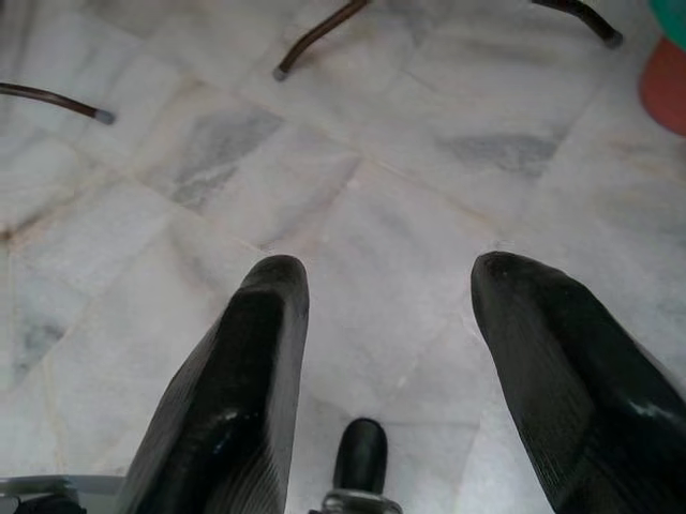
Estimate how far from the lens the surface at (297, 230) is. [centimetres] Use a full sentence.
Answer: The surface at (297, 230) is at a depth of 77.1cm.
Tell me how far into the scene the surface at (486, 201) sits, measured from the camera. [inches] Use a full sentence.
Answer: The range from the camera to the surface at (486, 201) is 29.1in.
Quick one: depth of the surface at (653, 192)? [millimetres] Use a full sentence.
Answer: In camera coordinates, the surface at (653, 192) has a depth of 737mm.
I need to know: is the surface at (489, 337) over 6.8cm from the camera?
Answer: yep
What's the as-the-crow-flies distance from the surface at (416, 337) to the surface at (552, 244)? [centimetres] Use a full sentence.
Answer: The 3D distance between the surface at (416, 337) and the surface at (552, 244) comes to 26.7cm.
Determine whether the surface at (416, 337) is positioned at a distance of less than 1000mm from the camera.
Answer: yep
